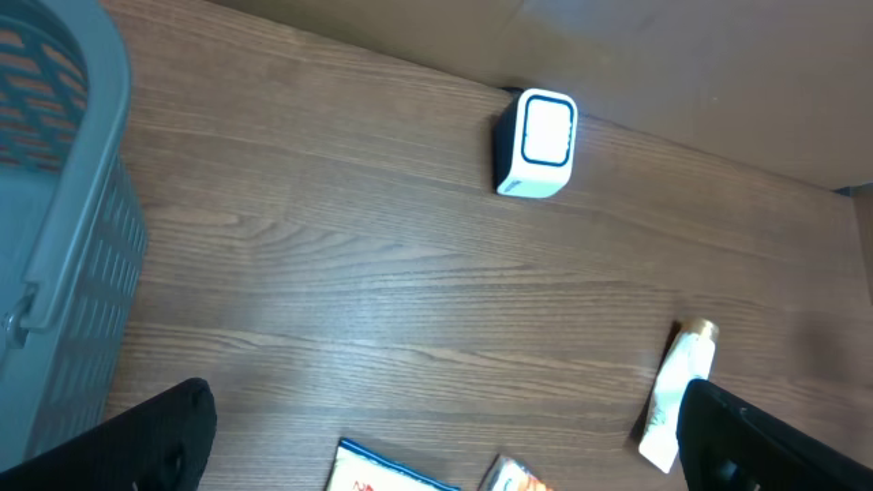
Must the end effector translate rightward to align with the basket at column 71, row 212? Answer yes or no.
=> No.
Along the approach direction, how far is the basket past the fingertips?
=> 11.6 centimeters.
